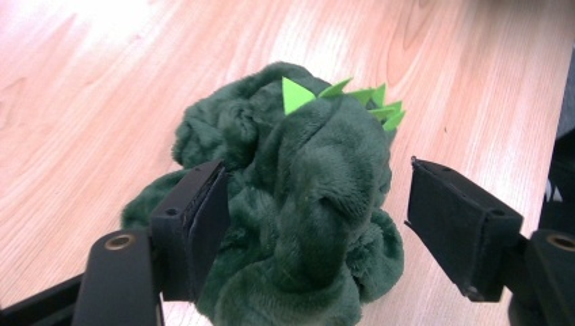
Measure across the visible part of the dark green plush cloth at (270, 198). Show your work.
True span ≈ 16.2 cm
Edges: (182, 123), (381, 294)
Span in pixels = sqrt((381 - 182)^2 + (294 - 123)^2) = 262 px
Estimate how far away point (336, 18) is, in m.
0.256
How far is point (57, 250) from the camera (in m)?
0.199
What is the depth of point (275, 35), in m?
0.250
